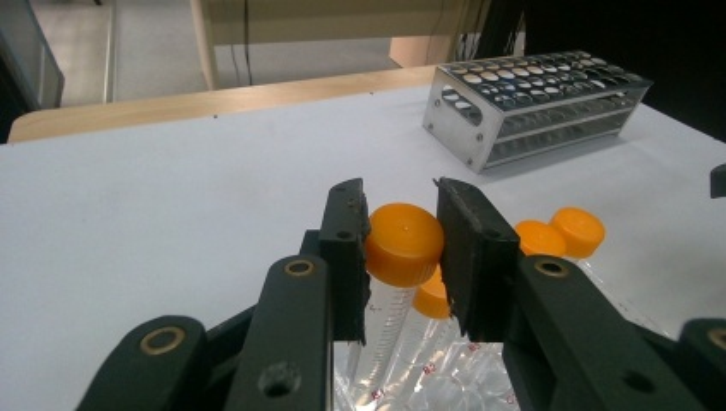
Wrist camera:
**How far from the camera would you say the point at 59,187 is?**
30.7 cm

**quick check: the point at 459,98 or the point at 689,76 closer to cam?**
The point at 459,98

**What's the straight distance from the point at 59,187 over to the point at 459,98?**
37.3 cm

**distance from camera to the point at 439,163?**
39.1 cm

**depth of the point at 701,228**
35.4 cm

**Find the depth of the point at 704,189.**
40.3 cm

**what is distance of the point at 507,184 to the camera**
37.6 cm

